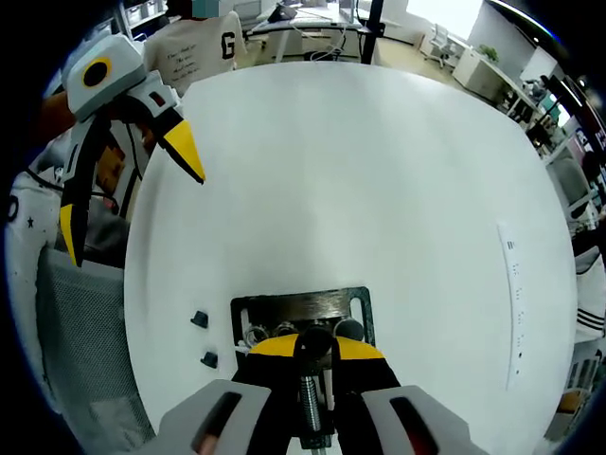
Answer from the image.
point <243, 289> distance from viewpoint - 194 mm.
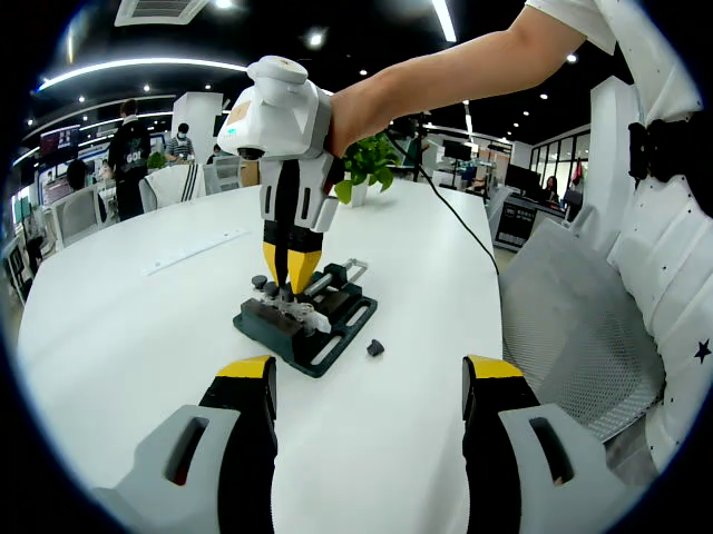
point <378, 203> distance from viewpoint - 968 mm.
